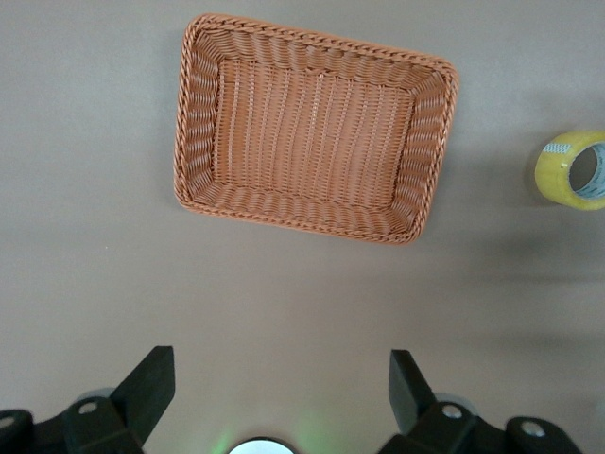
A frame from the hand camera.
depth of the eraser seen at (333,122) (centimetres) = Eraser not visible.
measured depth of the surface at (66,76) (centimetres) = 50.1
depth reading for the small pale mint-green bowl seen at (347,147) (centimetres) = Not in the image.
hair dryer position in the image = Can't see any hair dryer.
